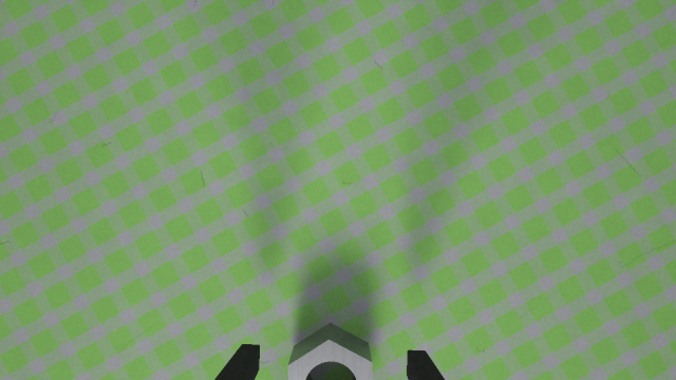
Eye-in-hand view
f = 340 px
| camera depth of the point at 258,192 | 0.145 m |
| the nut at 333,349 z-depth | 0.127 m |
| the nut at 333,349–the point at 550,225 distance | 0.105 m |
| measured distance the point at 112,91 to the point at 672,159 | 0.244 m |
